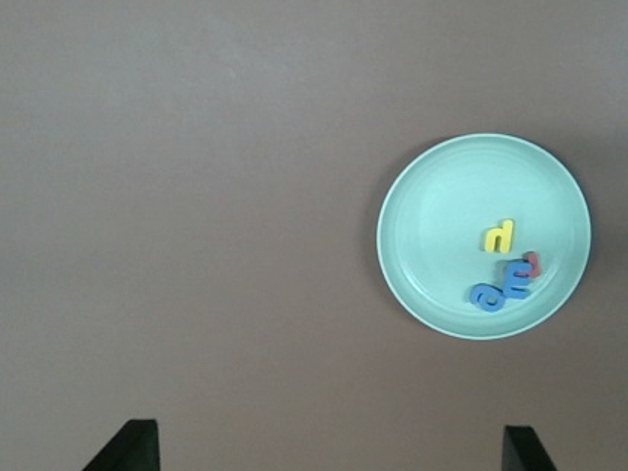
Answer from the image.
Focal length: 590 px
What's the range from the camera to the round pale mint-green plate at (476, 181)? 56.2 cm
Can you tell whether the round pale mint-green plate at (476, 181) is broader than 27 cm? no
